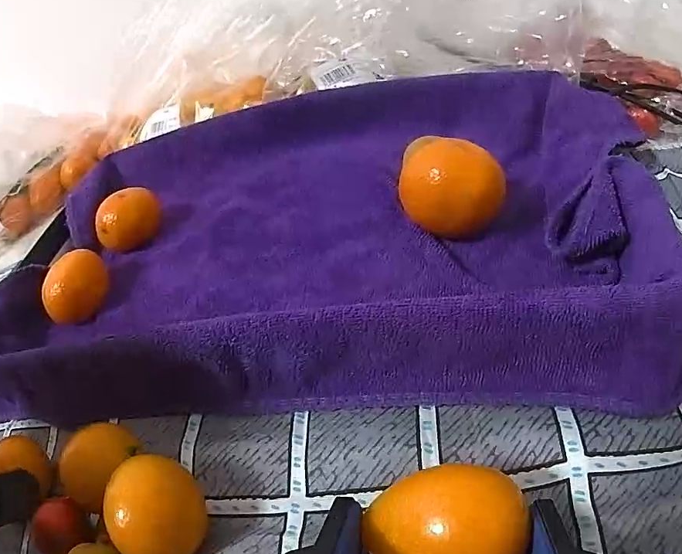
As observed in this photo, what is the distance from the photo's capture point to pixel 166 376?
0.511 ft

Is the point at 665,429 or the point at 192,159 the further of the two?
the point at 192,159

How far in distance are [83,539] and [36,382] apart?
7.6 cm

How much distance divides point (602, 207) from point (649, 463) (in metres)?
0.092

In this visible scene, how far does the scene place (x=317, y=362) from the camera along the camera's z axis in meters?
0.141

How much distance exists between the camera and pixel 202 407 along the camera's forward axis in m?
0.161

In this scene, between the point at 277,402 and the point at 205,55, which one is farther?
the point at 205,55

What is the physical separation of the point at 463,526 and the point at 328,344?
0.211 feet

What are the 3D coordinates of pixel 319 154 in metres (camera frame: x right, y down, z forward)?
(-0.016, -0.077, 0.291)

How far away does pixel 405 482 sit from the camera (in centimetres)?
10.6

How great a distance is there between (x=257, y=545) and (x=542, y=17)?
1.019 feet

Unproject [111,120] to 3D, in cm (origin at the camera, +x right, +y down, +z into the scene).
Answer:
(-24.6, -17.6, 44.7)

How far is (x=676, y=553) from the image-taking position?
82 mm

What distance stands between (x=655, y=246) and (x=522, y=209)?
75 mm

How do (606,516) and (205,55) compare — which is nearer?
(606,516)

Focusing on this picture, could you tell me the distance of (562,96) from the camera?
0.769 feet

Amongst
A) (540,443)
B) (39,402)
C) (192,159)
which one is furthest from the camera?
(192,159)

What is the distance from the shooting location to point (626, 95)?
0.255 m

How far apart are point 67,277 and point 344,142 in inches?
6.96

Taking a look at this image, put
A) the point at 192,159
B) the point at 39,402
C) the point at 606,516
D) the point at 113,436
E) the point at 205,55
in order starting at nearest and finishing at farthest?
the point at 606,516, the point at 113,436, the point at 39,402, the point at 192,159, the point at 205,55

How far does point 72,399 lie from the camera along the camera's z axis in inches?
6.80

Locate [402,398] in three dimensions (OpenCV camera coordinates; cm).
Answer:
(1.8, 3.7, 14.1)

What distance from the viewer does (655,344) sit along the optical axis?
11.2 centimetres
